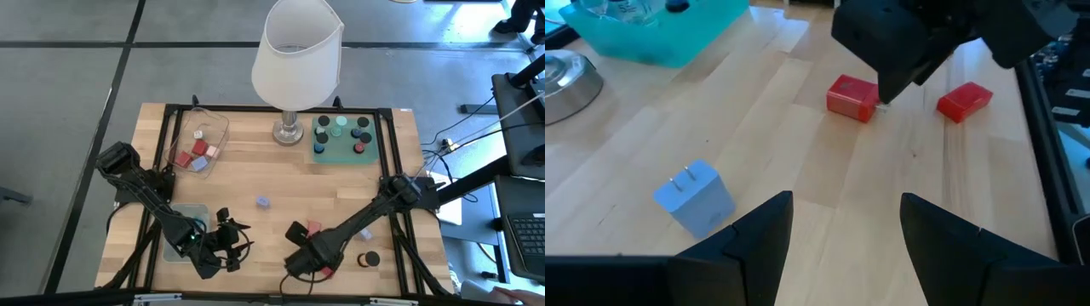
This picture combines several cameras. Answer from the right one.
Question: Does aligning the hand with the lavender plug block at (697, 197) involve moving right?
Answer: No

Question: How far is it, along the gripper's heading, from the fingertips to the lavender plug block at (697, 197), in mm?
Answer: Approx. 91 millimeters

